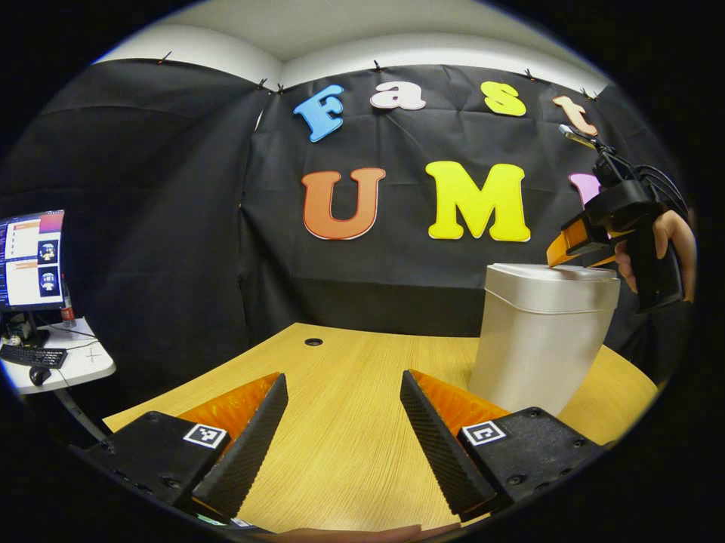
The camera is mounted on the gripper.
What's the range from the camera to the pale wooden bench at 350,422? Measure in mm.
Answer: It's about 317 millimeters away.
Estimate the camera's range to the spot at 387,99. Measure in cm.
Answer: It's 72.0 centimeters away.
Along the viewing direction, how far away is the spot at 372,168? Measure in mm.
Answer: 755 millimeters from the camera.
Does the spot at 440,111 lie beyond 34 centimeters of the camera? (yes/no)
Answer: Yes
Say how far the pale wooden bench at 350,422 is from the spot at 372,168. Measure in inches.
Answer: roughly 31.7 inches
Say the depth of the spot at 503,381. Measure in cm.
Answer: The camera is 26.3 centimeters from the spot at 503,381.
